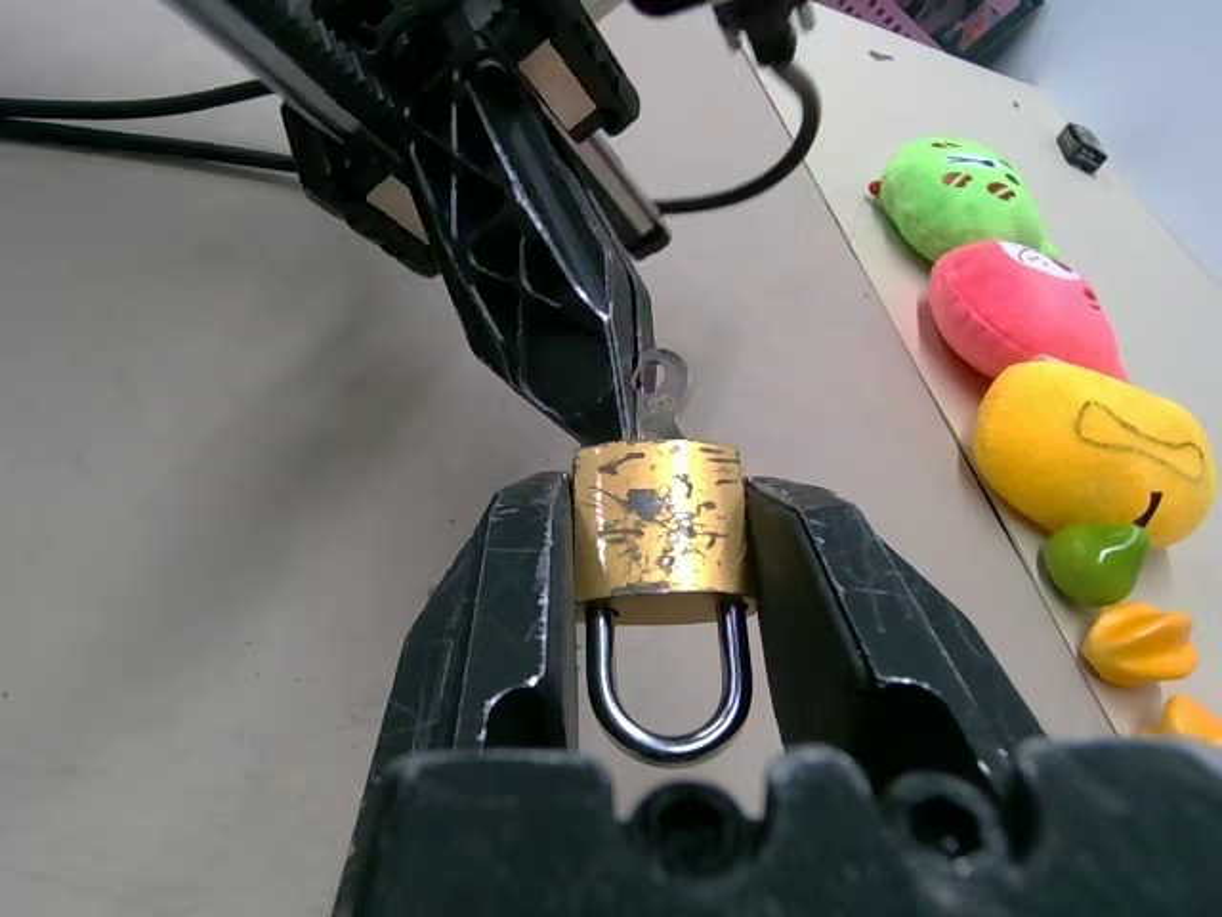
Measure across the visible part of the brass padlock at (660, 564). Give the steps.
Real size ≈ 3.9 cm
Edge pixels: (657, 442), (667, 765)
Size in the image = √((667 - 657)² + (765 - 442)²) = 323 px
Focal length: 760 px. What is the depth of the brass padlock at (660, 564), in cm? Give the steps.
Depth = focal length · real size / size in the image = 760 · 3.9 / 323 = 9.2 cm
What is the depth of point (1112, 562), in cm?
26.2
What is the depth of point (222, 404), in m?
0.20
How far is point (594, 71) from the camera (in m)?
0.15
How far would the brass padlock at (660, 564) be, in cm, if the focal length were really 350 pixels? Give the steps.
Depth = focal length · real size / size in the image = 350 · 3.9 / 323 = 4.2 cm
